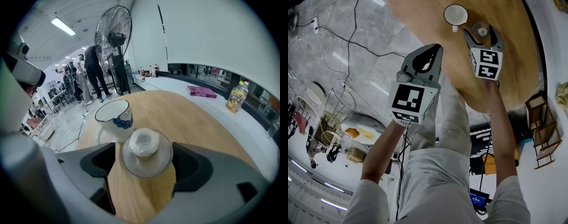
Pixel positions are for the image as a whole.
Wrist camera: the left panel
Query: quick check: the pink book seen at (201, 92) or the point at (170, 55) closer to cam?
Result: the pink book seen at (201, 92)
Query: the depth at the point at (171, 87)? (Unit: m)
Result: 0.689 m
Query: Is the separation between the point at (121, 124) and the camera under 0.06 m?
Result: no
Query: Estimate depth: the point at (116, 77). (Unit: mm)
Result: 1543 mm
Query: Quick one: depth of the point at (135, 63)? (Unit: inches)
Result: 78.7 in
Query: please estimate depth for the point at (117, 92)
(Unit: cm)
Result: 183.2 cm
